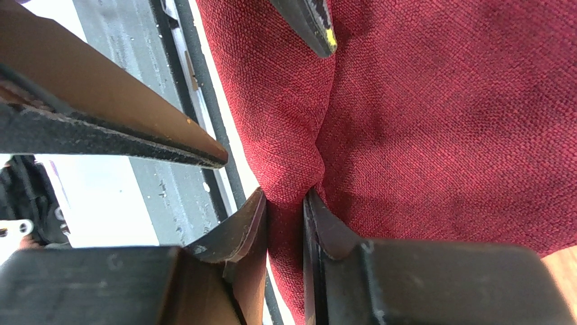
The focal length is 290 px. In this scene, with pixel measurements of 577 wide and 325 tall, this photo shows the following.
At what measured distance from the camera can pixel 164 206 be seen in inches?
10.58

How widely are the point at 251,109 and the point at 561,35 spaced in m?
0.10

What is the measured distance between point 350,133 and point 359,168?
0.02 meters

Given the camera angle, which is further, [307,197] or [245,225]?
[307,197]

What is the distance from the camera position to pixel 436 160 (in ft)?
0.38

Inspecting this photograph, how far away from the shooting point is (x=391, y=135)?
12.1 cm

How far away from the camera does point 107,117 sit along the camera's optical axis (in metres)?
0.07

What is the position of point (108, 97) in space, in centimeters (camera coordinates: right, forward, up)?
(-4.6, 7.6, 1.7)

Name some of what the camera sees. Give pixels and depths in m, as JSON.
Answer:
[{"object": "napkin", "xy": [440, 122], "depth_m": 0.110}]

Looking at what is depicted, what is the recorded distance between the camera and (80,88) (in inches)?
2.73

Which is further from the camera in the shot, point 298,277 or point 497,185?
point 298,277

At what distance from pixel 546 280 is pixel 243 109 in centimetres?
10.3

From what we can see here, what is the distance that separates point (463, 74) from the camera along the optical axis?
10.0cm

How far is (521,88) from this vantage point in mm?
93

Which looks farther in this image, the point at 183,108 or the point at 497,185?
the point at 183,108

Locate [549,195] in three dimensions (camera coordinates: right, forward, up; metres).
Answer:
(0.090, 0.098, -0.012)

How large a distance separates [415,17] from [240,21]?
0.06 meters

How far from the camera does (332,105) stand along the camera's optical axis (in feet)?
0.42
